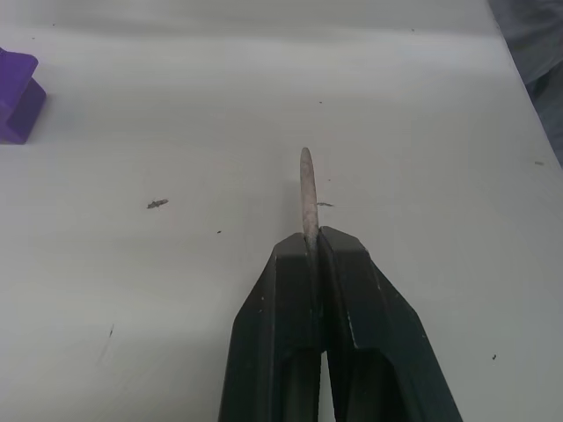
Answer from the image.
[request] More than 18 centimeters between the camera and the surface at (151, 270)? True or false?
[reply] false
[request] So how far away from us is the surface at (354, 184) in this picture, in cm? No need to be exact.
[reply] It's about 14 centimeters away.
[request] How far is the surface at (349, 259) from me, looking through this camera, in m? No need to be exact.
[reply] Close to 0.08 meters.
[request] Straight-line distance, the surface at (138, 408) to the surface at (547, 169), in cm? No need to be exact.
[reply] They're about 18 centimeters apart.
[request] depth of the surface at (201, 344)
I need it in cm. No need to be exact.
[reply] Estimated at 10 centimeters.
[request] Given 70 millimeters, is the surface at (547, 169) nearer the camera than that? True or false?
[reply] false
